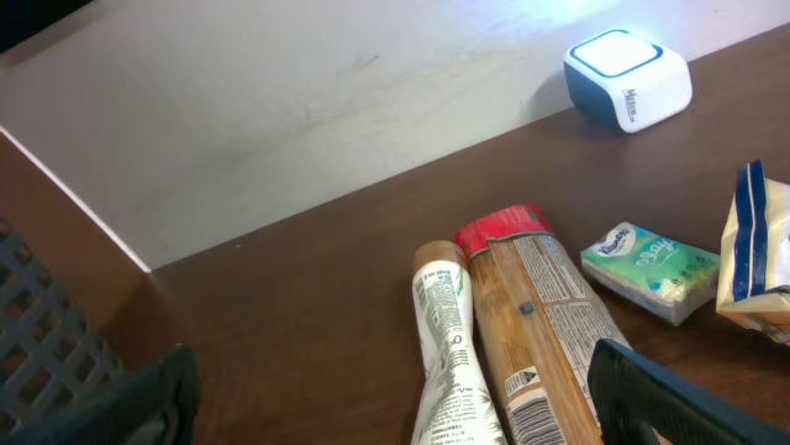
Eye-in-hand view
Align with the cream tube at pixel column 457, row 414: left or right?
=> Easy: right.
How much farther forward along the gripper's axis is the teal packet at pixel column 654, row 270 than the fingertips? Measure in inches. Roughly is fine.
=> About 6 in, forward only.
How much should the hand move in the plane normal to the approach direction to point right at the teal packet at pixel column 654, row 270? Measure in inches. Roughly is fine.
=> It's 7 in right and 3 in down in the gripper's frame.
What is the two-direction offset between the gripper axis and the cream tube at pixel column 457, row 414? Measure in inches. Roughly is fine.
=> The sideways and vertical offset from the gripper's axis to the cream tube at pixel column 457, row 414 is 1 in right and 5 in down.
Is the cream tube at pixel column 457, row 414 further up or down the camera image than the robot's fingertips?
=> In the camera image, the cream tube at pixel column 457, row 414 appears further down.
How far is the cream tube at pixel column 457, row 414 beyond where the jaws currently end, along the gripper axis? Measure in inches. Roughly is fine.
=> About 3 in along the axis.
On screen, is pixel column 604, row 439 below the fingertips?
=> Yes.
